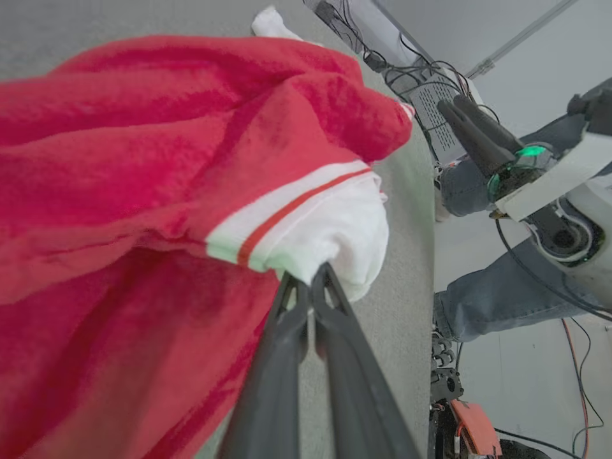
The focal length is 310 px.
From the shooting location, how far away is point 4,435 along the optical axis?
0.10m

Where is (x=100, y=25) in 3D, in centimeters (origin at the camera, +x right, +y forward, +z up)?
(-11.5, 16.8, 11.4)

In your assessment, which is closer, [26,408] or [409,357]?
[26,408]

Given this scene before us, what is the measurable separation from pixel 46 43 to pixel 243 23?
0.14m

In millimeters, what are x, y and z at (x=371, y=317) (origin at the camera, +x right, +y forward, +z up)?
(48, 228, -64)

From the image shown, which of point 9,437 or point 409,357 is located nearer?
point 9,437

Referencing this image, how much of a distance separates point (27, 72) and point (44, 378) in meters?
0.14

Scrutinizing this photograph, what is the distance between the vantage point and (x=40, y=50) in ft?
0.48

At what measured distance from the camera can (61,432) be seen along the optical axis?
4.38 inches

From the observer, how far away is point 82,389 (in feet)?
0.39

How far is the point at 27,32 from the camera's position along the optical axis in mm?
146

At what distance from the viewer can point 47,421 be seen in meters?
0.11

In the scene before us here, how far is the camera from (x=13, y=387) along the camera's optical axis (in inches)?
4.27

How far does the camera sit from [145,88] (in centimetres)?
14.4

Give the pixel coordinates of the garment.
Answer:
(95, 192)

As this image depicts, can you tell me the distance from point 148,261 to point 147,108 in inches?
2.82

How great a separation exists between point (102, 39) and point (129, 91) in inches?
2.33

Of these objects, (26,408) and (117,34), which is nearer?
(26,408)
